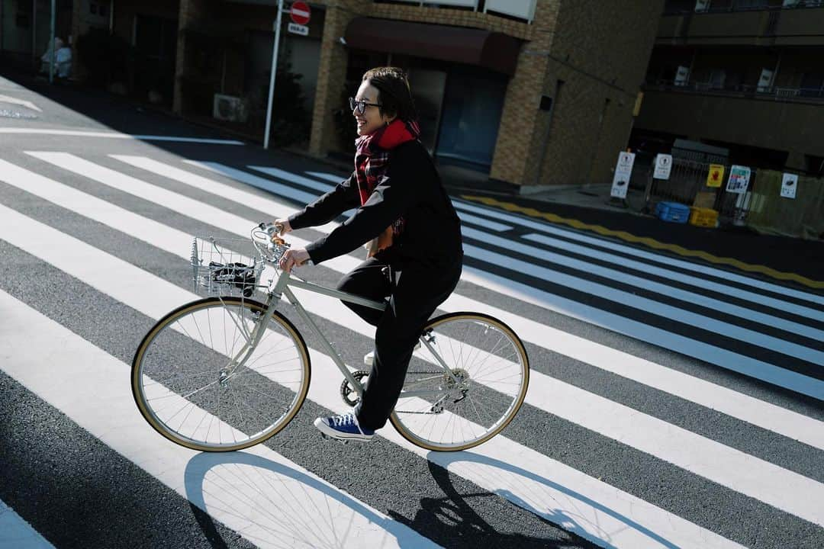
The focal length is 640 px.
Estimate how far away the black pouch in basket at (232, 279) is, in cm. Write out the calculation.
Edges: (209, 269), (256, 282)
Physical span: about 22.0 cm
Span in pixels = sqrt((256 - 209)^2 + (282 - 269)^2) = 49 px
Depth = focal length * physical span / span in pixels = 640 * 22.0 / 49 = 287.3 cm
